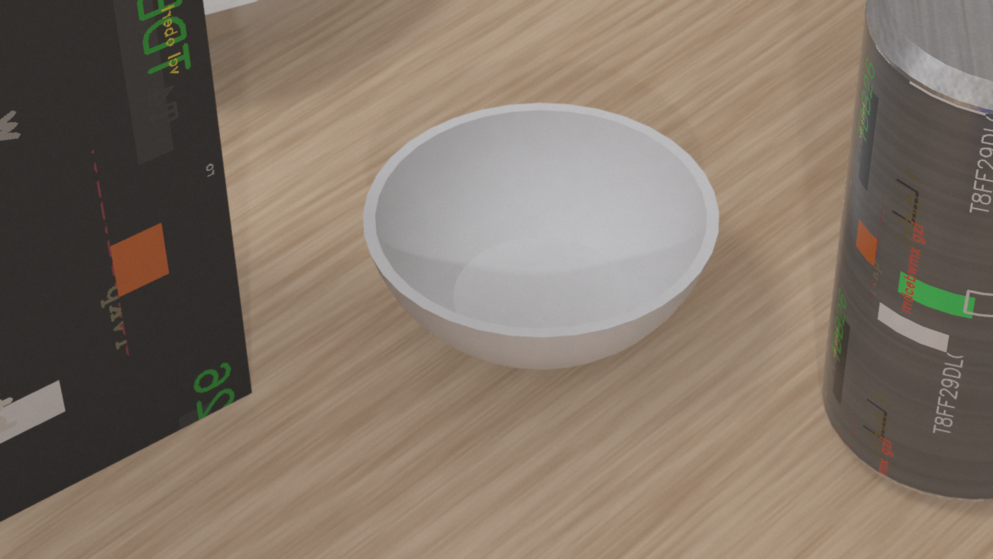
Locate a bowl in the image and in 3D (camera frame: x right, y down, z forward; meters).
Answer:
(540, 232), at (0.012, -0.012, 0.600)

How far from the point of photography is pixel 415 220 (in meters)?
0.586

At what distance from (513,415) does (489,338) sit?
0.096 feet

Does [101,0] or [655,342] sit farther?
[655,342]

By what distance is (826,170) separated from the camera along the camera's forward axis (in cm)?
62.4

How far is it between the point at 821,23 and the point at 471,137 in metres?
0.136

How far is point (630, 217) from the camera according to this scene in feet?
1.946

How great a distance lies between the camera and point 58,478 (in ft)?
1.764

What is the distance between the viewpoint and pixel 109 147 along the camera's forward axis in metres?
0.490

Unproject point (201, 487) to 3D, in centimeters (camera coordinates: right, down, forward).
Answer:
(-7.0, 4.9, 54.2)

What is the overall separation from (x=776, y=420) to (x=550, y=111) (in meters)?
0.103

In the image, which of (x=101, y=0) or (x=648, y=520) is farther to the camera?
(x=648, y=520)

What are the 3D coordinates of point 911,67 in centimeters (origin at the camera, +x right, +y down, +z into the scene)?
(8.4, -4.3, 46.3)

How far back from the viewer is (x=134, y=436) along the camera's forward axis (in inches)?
21.49

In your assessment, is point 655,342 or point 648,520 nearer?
point 648,520

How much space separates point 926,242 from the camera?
48.4 cm

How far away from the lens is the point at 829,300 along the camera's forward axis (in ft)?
1.923

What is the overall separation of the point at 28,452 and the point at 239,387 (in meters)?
0.057
